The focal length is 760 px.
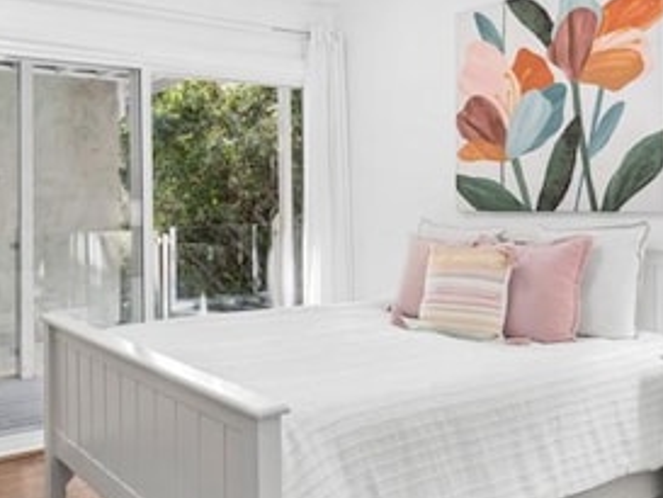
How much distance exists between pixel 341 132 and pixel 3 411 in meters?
2.37

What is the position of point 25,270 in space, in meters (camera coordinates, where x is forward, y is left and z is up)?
(3.51, 1.48, -0.11)

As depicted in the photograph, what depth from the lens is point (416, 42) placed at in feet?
13.3

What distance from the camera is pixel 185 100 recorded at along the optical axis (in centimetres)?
407

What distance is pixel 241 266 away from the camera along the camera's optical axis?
443 centimetres

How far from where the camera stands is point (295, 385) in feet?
6.96

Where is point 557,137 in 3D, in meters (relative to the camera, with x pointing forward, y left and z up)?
(3.45, -0.95, 0.49)

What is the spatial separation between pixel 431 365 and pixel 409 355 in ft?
0.47

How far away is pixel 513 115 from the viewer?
141 inches

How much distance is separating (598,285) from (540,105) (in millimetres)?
926

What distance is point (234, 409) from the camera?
1.69 meters

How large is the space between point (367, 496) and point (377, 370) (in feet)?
1.64

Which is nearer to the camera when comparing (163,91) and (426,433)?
(426,433)

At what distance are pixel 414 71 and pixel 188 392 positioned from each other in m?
2.65

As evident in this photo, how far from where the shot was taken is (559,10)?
3.40 m

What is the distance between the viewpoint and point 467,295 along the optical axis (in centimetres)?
293

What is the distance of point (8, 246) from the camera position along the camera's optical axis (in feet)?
11.4

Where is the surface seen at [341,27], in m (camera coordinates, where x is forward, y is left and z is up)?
(4.50, -0.04, 1.31)

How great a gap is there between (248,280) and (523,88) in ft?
6.14

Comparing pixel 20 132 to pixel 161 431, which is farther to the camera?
pixel 20 132

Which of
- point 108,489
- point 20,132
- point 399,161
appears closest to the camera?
point 108,489

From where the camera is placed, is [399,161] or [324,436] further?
[399,161]

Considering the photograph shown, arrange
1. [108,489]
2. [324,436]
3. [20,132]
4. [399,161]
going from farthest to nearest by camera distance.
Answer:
[399,161] > [20,132] > [108,489] > [324,436]
